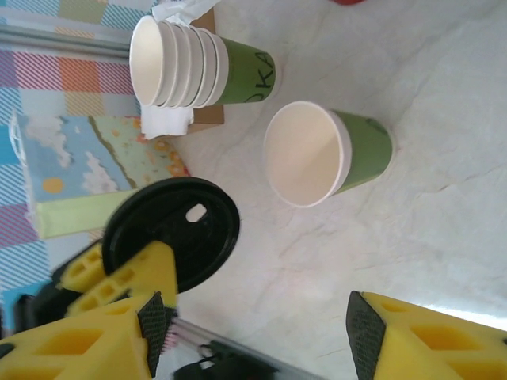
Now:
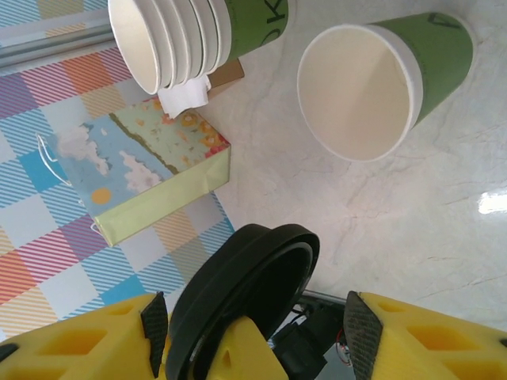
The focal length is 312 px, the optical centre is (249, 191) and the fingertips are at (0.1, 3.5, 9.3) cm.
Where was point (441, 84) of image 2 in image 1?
[365, 166]
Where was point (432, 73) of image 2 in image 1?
[360, 157]
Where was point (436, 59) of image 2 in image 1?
[364, 147]
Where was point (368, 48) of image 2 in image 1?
[322, 126]
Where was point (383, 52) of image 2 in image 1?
[332, 132]
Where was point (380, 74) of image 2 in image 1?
[329, 151]
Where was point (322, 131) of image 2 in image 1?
[276, 175]
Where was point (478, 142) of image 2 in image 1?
[386, 223]
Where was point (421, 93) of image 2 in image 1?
[349, 165]
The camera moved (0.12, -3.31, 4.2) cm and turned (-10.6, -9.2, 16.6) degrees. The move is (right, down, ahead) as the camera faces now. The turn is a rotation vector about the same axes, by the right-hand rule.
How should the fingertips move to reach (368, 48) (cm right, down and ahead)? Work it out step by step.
In image 1: (322, 126)
Lens distortion: small, but the parallax is too slight for a reliable depth
Estimated depth ≈ 22.9 cm
Right of the camera = (x − centre x) × depth / focal length = (368 − 249) × 22.9 / 312 = 8.7 cm
Down from the camera = (y − centre y) × depth / focal length = (48 − 191) × 22.9 / 312 = -10.5 cm
From the fingertips = (right, down, depth) − fingertips = (8.7, -10.5, 22.9) − (0.1, 3.5, 9.3) = (8.6, -14.0, 13.6) cm
Between the fingers? no
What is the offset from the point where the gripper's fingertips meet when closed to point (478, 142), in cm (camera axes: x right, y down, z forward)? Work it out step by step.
In image 1: (386, 223)
Lens distortion: small
Corrected for the turn = (386, 223) rotated by (10.6, 9.2, -16.6) degrees = (447, 114)
Disparity in x = 447 − 478 = -31 px
Pixels from centre = 447 − 249 = 198 px
Depth = (focal length × move right − pixels from centre × move ahead) / disparity = (312 × 0.12 − 198 × 4.2) / (-31) = (37.44 − 831.6) / (-31) = -794.16 / (-31) = 25.6 cm
Right of the camera ≈ 19.0 cm
Down from the camera ≈ -4.0 cm
From the fingertips = (right, down, depth) − fingertips = (19.0, -4.0, 25.6) − (0.1, 3.5, 9.3) = (18.9, -7.5, 16.3) cm
Between the fingers? no
